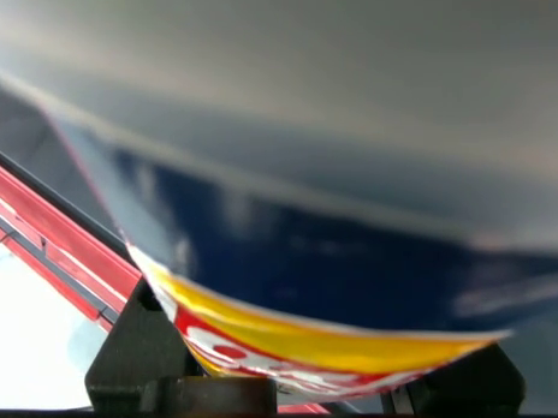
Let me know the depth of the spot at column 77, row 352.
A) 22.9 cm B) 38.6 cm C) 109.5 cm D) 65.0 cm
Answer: C)
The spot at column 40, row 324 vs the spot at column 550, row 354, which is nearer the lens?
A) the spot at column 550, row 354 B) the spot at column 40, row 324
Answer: A)
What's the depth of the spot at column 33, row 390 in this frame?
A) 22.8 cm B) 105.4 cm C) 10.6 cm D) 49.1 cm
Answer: B)
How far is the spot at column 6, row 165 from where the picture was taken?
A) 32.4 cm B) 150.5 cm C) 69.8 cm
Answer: A)
